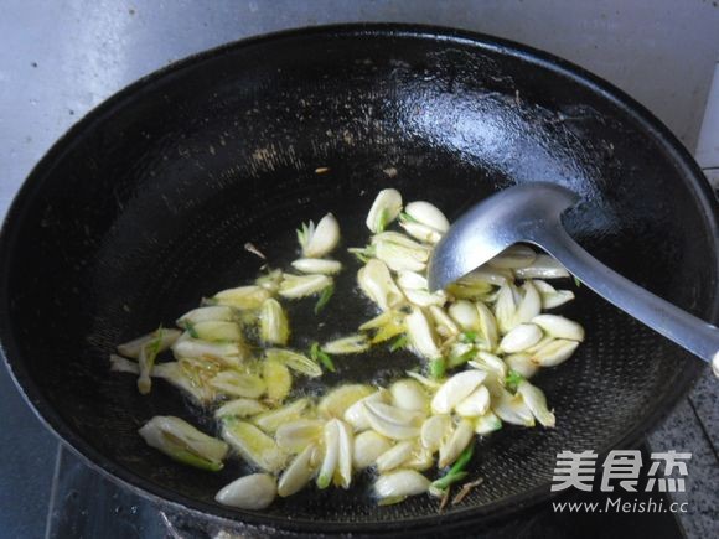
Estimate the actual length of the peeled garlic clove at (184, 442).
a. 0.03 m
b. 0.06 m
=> a
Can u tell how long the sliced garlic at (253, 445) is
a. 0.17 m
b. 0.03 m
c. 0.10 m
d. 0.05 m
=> b
